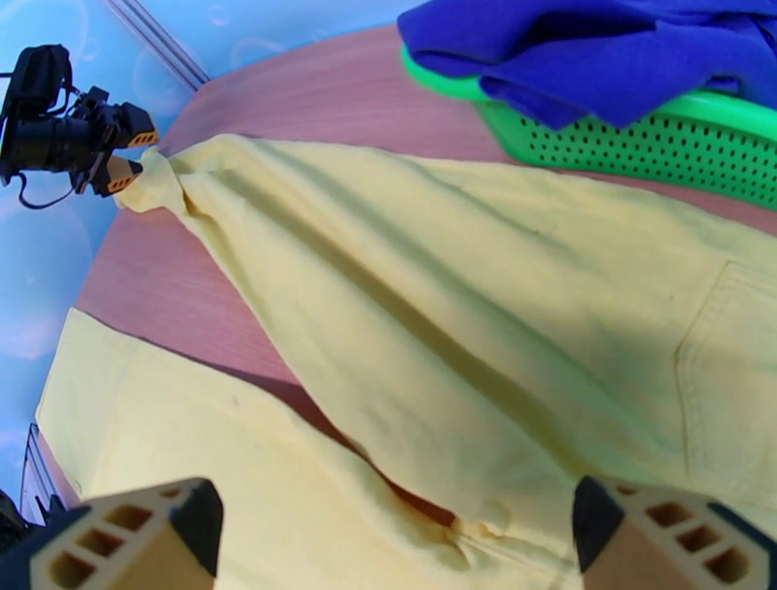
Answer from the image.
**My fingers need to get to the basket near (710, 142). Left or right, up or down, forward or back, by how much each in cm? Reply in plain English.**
14.6 cm right, 9.1 cm up and 9.9 cm forward to reach the basket.

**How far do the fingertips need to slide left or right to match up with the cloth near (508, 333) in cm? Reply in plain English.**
Roughly 5.4 cm right for the cloth near (508, 333).

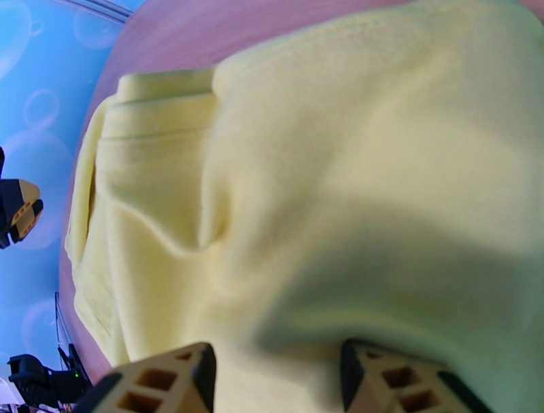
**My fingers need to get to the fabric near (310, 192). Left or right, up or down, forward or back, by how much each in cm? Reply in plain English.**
0.9 cm right, 4.1 cm up and 4.4 cm forward to reach the fabric near (310, 192).

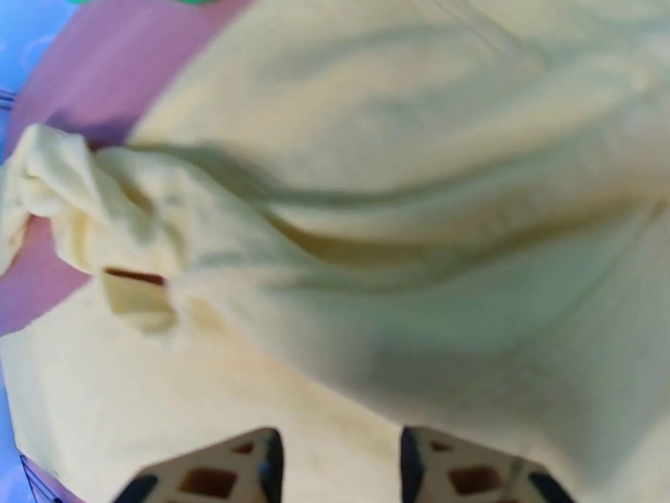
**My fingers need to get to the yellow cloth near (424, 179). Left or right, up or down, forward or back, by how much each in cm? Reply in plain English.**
2.9 cm right, 3.9 cm up and 8.8 cm forward to reach the yellow cloth near (424, 179).

